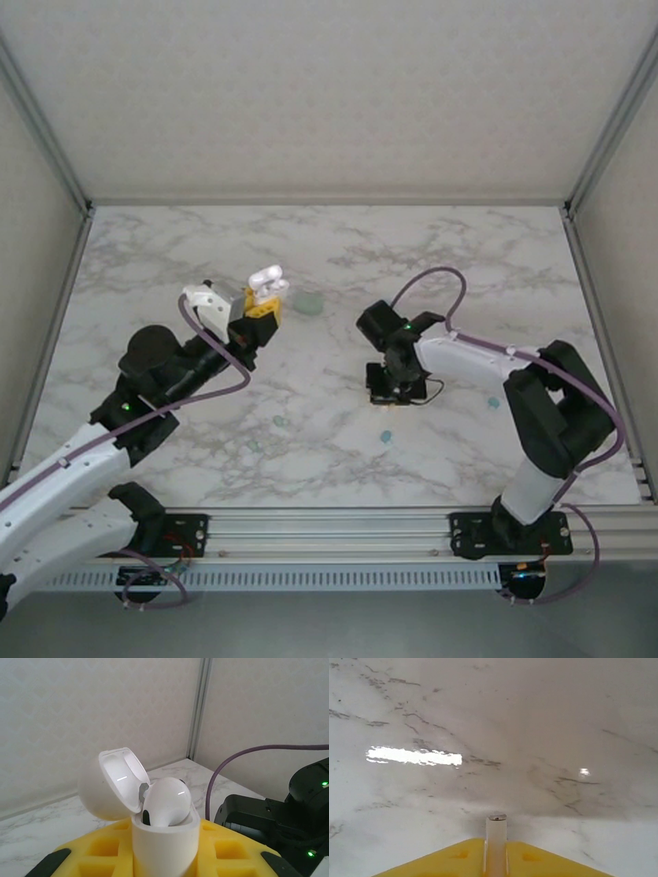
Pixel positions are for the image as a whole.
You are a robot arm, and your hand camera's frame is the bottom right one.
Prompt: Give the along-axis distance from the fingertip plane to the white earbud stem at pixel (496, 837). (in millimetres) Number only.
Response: 7

